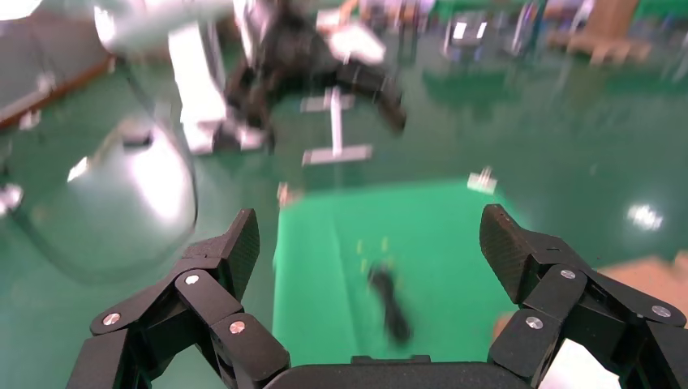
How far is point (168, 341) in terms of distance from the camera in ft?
0.313

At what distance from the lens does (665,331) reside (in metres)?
0.081

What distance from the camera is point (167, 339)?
95 mm

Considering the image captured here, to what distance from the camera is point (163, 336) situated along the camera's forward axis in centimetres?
9.4

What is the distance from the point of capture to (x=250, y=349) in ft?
0.251

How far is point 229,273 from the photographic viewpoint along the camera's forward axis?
0.115 meters

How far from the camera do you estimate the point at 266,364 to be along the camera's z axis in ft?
0.240

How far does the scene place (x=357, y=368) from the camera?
0.227 ft

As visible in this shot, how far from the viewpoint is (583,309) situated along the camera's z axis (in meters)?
0.094
